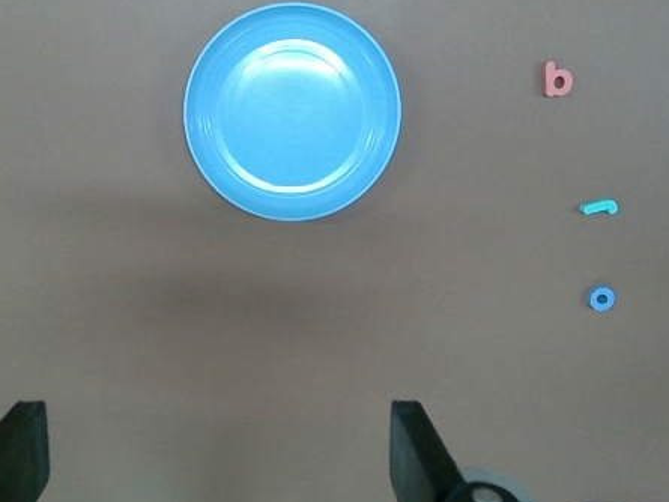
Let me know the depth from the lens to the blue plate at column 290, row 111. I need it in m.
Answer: The camera sees the blue plate at column 290, row 111 at a depth of 0.546 m.
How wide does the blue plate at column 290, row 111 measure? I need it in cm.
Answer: The estimated width of the blue plate at column 290, row 111 is 20.0 cm.
